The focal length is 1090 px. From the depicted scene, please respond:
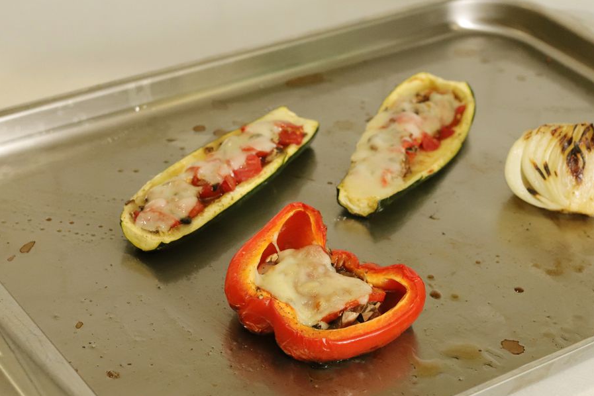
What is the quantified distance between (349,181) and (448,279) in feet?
0.53

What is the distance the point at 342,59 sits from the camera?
4.59 ft

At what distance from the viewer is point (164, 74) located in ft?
4.18

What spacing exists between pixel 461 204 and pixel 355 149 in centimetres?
14

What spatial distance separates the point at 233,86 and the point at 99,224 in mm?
310

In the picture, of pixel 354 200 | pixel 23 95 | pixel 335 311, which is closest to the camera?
pixel 335 311

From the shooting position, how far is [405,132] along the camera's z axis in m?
1.20

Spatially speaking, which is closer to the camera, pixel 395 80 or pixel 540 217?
pixel 540 217

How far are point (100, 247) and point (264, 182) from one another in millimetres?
191

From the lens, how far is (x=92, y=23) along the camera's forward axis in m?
1.52

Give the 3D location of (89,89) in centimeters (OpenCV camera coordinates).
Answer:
(-24, -12, 123)

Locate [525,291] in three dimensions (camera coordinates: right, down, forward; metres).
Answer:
(0.21, 0.09, 1.02)

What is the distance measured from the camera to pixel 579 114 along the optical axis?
1326mm

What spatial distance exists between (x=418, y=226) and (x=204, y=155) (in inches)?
9.5

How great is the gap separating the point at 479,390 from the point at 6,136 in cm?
61

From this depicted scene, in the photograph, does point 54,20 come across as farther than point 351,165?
Yes

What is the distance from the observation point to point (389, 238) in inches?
42.9

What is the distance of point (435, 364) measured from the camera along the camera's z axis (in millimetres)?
927

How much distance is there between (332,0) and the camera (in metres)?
1.61

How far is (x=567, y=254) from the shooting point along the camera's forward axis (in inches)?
42.5

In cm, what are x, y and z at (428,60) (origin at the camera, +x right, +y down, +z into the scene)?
(17, -18, 142)

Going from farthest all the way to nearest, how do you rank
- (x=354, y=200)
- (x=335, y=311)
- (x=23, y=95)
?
1. (x=23, y=95)
2. (x=354, y=200)
3. (x=335, y=311)
